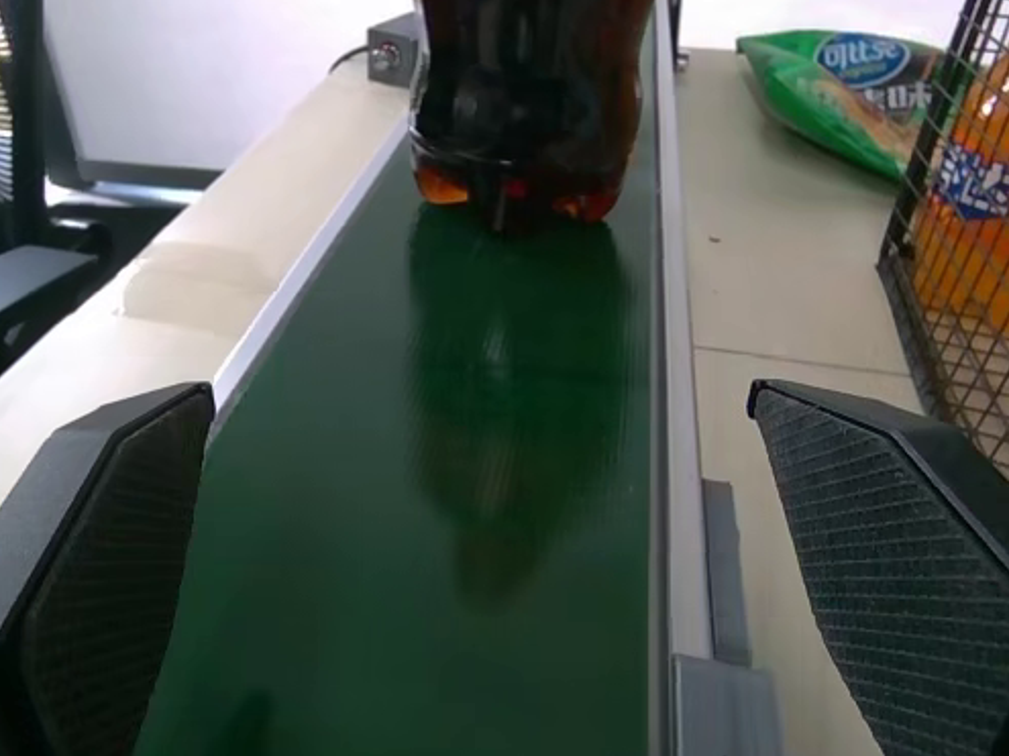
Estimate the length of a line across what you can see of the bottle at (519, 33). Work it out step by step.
Physical span ≈ 5.4 cm
Endpoints: (422, 33), (643, 33)
Span in pixels = 643 − 422 = 221 px
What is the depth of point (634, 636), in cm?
11.2
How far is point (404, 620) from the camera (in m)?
0.11
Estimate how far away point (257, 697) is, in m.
0.10
